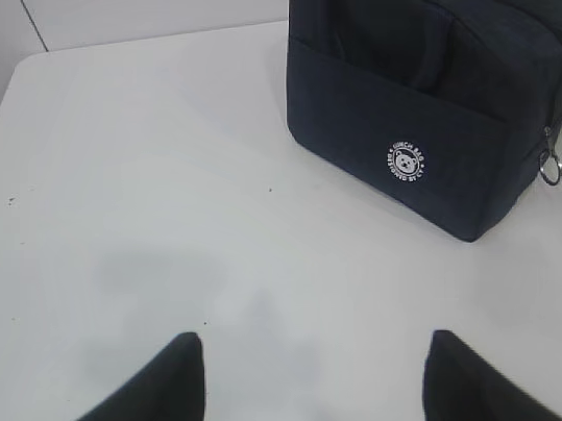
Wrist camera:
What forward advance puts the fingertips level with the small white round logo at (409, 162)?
About 30.2 cm, forward only.

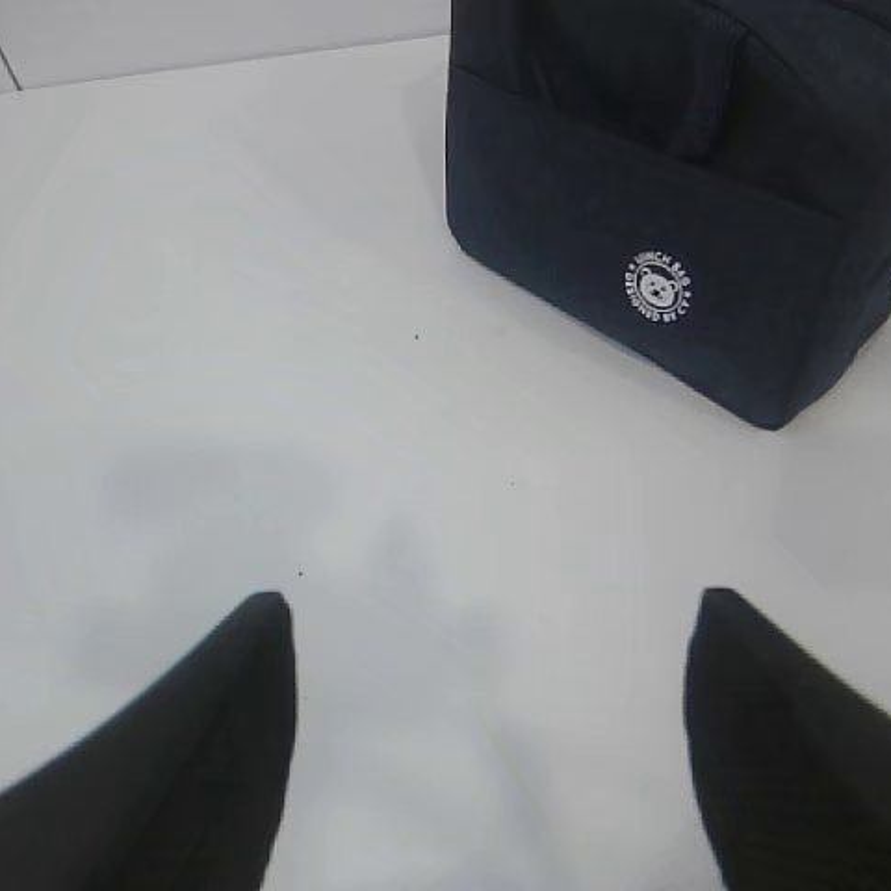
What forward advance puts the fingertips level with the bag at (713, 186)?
About 27.4 cm, forward only.

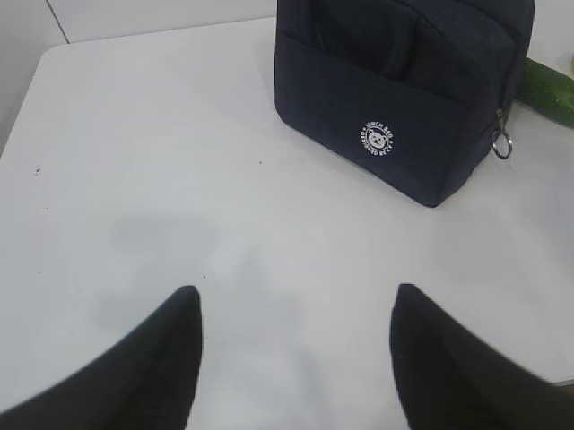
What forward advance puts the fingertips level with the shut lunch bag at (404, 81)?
About 27.4 cm, forward only.

